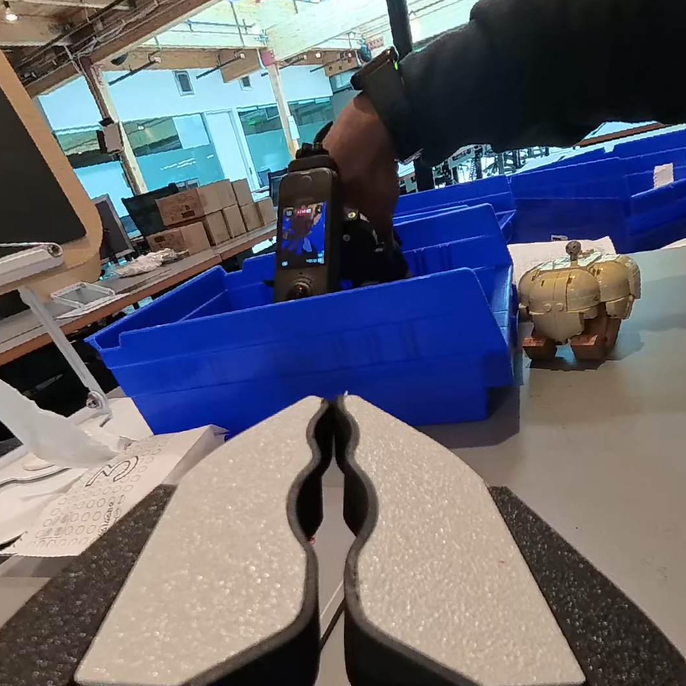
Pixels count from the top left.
sensor-to-surface at x=197, y=420 distance (mm) = 400
distance between the surface at x=604, y=217 and the surface at x=590, y=182 (mm) = 54
the surface at x=160, y=376 depth value (mm) = 387
measured depth of the surface at x=368, y=373 (mm) = 343
the surface at x=590, y=182 vs the surface at x=358, y=236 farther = surface at x=590, y=182
the surface at x=368, y=373 to the surface at x=358, y=236 straight line (mm) = 119
